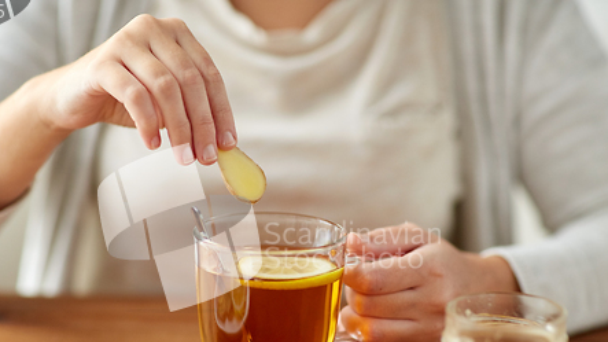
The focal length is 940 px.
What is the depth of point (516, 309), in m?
0.51
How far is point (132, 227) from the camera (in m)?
0.59
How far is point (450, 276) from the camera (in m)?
0.62
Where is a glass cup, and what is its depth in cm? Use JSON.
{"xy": [269, 306], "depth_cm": 52.4}
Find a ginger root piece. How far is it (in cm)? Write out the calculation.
Position in the image: (242, 175)
Opposite edges: (221, 150), (260, 198)
Size in the image = sqrt((260 - 221)^2 + (198 - 150)^2) = 62 px
Real size: about 3.6 cm
Depth = focal length * real size / size in the image = 940 * 3.6 / 62 = 54.6 cm
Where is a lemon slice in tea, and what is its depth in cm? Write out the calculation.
Position in the image: (288, 271)
Opposite edges: (239, 268), (342, 272)
Size in the image = sqrt((342 - 239)^2 + (272 - 268)^2) = 103 px
Real size: about 5.7 cm
Depth = focal length * real size / size in the image = 940 * 5.7 / 103 = 52.0 cm
